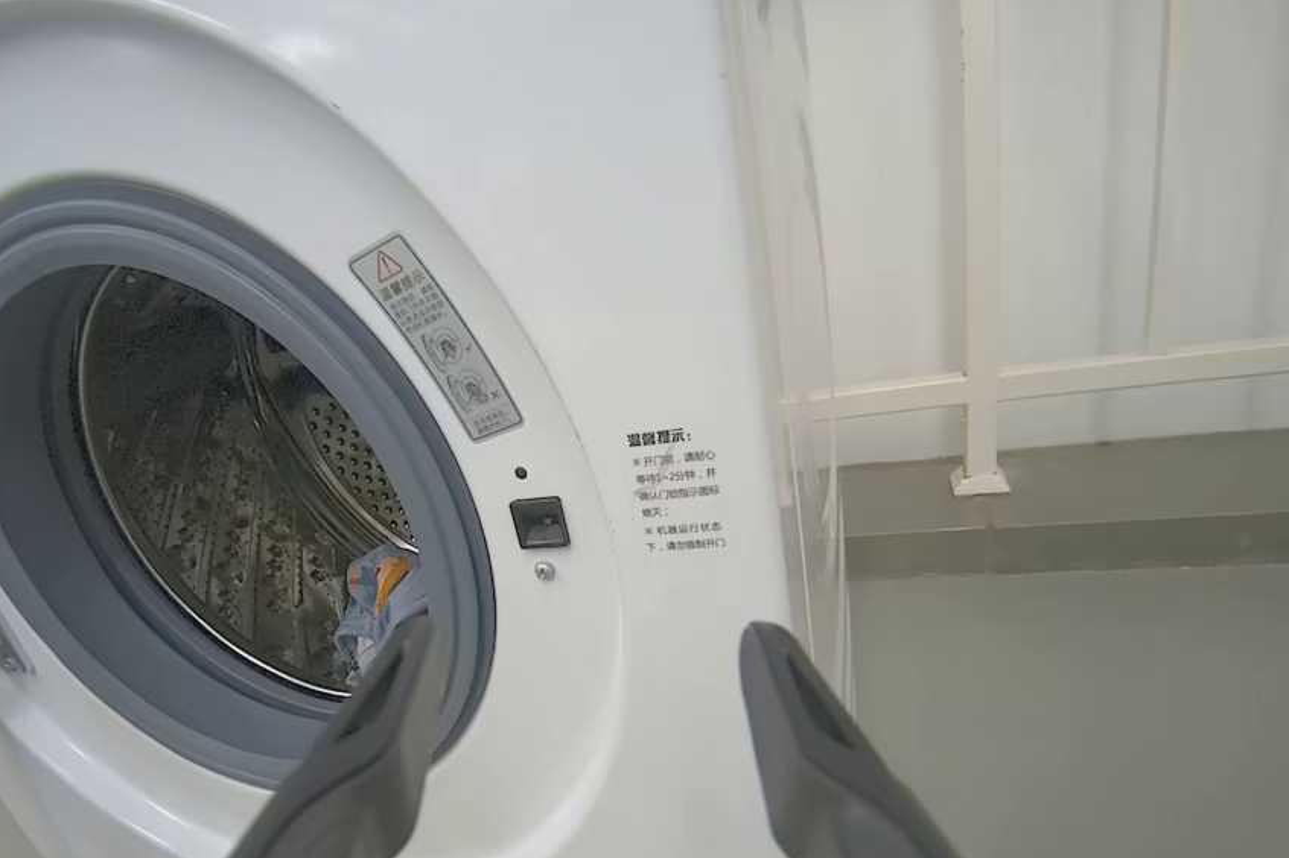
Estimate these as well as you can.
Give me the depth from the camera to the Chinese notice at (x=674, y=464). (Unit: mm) It's 247 mm away.
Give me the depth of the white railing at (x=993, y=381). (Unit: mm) It's 891 mm away.
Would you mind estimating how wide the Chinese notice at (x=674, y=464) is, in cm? Around 3.0 cm, I'd say.
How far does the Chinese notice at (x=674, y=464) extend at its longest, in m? Probably 0.044 m.
